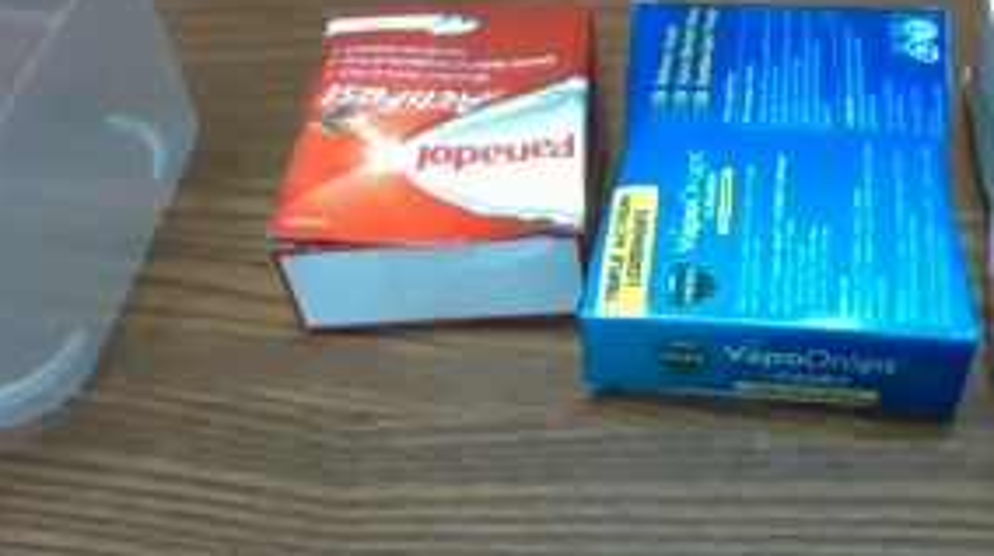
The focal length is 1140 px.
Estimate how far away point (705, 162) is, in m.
0.256
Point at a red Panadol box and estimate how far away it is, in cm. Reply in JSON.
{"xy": [428, 225], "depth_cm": 25.1}
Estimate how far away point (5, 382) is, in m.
0.239
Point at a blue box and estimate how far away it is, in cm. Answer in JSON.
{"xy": [778, 278], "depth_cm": 23.7}
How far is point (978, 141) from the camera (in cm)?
28.8
